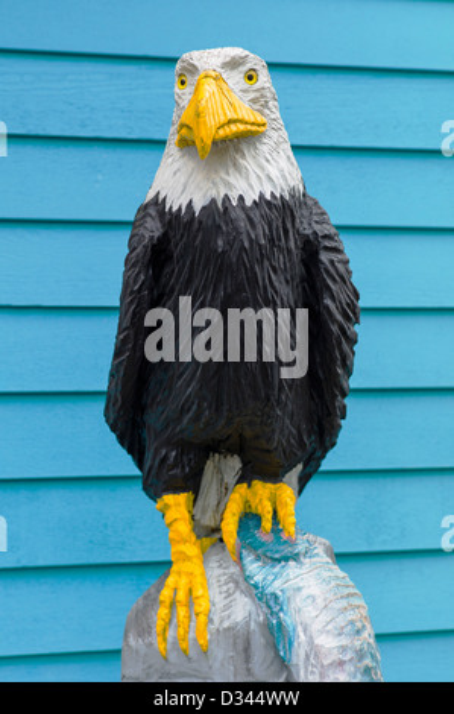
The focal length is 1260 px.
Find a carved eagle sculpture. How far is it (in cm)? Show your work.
Position in the image: (223, 266)
Edge pixels: (205, 649), (242, 52)
Apparent size = sqrt((242 - 205)**2 + (649 - 52)**2) = 598 px
Actual size ~ 74.0 cm
Depth = focal length * actual size / apparent size = 1260 * 74.0 / 598 = 155.9 cm
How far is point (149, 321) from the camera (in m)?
1.580
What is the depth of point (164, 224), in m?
1.566
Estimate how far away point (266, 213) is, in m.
1.537
